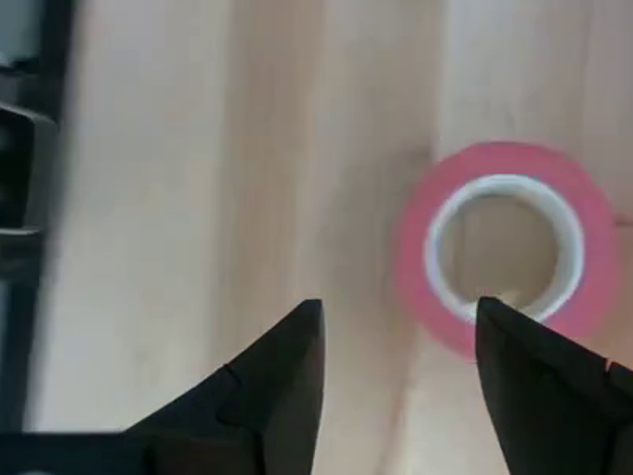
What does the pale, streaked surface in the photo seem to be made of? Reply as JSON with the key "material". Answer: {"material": "wood"}
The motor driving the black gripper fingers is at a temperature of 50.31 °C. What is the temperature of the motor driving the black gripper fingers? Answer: The motor's temperature is 50.31 °C.
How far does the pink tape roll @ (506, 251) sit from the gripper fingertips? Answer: 68 mm.
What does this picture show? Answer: A roll of pink tape lies on a light wooden surface near the two black fingers of a gripper.
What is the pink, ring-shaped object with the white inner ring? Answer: It is a roll of tape.
